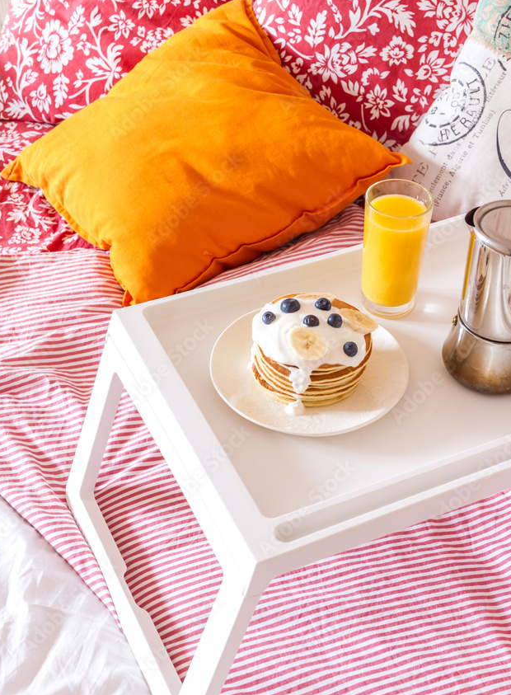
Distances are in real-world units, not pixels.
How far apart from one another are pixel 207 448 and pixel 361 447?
0.56ft

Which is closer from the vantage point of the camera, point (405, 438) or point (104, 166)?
point (405, 438)

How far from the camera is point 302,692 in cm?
88

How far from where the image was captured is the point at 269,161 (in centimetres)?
126

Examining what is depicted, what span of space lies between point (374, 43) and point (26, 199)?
73 centimetres

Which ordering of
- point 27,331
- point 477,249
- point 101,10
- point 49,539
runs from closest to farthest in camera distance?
point 477,249, point 49,539, point 27,331, point 101,10

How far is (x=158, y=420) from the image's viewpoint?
85cm

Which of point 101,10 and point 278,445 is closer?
point 278,445

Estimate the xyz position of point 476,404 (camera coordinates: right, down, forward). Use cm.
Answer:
(26, 7, 87)

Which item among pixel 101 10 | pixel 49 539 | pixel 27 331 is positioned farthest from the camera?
pixel 101 10

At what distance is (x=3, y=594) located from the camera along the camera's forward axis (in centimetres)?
94

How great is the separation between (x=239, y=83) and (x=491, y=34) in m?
0.44

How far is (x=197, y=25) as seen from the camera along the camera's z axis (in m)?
1.49

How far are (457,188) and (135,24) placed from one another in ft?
2.53

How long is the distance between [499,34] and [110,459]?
3.13 ft

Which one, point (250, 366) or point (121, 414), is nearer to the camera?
point (250, 366)

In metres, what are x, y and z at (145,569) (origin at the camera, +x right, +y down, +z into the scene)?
(-0.15, 0.30, 1.01)

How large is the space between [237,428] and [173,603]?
0.29 meters

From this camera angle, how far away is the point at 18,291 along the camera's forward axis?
1304 millimetres

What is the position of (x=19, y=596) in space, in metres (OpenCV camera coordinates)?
(-0.29, 0.31, 0.92)

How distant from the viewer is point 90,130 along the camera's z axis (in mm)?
1373

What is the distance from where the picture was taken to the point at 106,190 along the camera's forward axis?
128 cm

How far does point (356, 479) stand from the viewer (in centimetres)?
78
